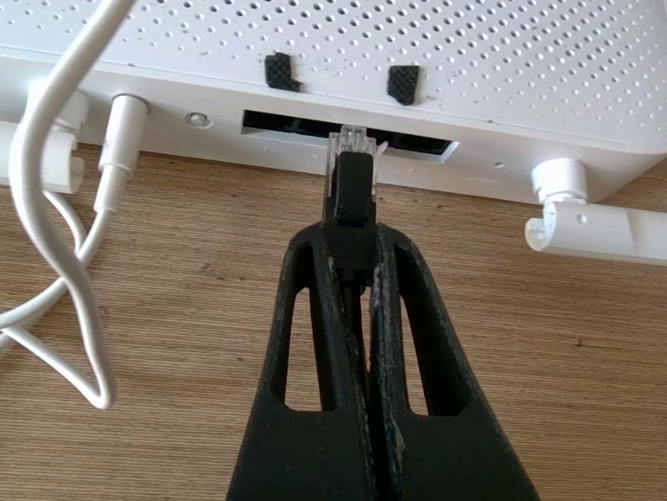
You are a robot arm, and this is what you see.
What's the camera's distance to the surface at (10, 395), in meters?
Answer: about 0.129 m
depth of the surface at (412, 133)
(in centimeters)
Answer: about 14.9 cm
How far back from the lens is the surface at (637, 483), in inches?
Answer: about 6.1 in
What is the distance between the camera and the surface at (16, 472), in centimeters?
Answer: about 12.3 cm
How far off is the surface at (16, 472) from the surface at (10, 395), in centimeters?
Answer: about 1.8 cm
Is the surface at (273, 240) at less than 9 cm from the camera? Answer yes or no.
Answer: no
